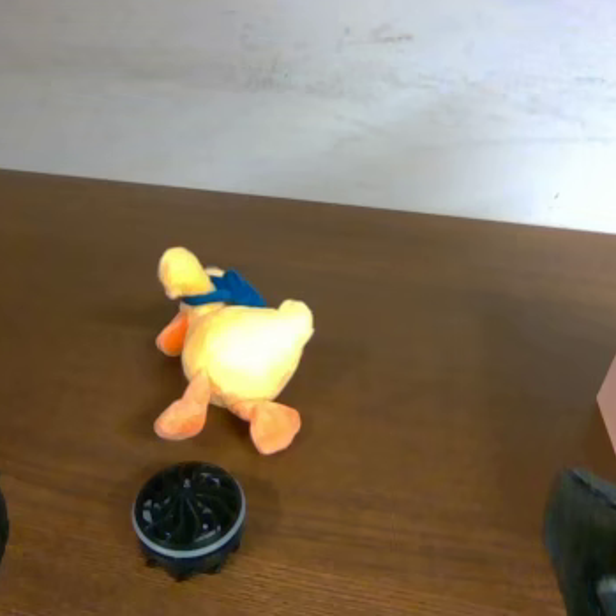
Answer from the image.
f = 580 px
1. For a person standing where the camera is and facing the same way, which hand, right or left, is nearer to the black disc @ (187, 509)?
left
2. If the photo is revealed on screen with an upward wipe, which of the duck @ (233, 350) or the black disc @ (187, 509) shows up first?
the black disc
